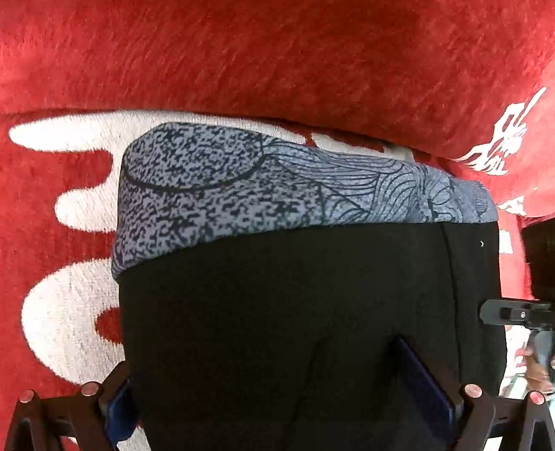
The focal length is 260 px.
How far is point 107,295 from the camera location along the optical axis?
97 mm

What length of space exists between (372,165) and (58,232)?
0.142m

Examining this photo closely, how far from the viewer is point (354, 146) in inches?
7.44

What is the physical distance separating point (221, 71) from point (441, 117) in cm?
15.1

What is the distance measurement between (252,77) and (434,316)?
15.7 cm

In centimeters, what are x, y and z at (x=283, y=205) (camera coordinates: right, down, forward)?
(0.1, -0.5, 6.6)

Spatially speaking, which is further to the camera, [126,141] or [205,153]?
[126,141]

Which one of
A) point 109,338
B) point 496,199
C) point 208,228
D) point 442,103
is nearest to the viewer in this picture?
point 208,228

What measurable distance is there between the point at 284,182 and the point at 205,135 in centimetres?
2.5

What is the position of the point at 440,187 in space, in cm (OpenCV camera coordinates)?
(9.7, -2.6, 13.4)

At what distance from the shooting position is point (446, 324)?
0.119m

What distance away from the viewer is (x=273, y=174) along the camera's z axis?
0.069 meters

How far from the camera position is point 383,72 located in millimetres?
119

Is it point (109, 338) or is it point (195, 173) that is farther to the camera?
point (109, 338)

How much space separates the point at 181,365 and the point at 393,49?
16.3cm

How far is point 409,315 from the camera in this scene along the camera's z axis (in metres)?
0.104

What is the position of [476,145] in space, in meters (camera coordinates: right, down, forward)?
(0.193, -0.086, 0.195)

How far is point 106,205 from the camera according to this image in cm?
10.7

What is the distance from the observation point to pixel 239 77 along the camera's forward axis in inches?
4.77

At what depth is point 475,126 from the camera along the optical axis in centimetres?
16.9

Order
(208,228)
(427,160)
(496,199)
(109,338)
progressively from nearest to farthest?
(208,228) → (109,338) → (427,160) → (496,199)

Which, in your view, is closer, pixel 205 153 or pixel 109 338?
pixel 205 153

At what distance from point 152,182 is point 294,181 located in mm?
37
